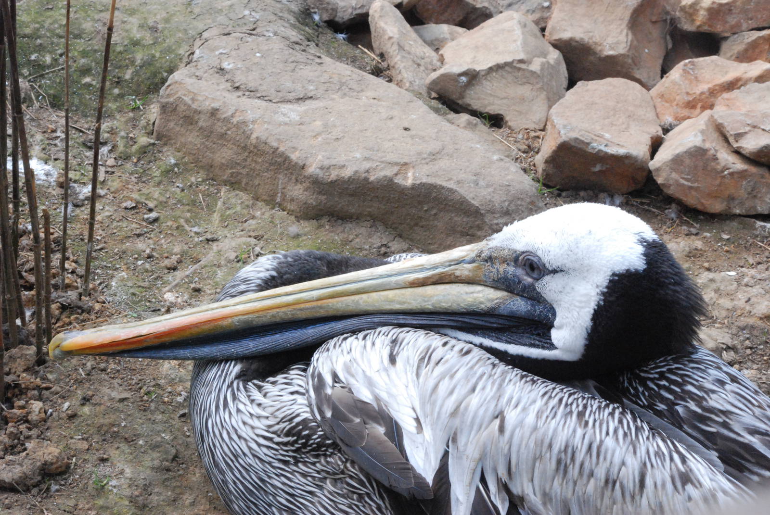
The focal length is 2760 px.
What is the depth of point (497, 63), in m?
3.040
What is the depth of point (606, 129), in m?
2.908
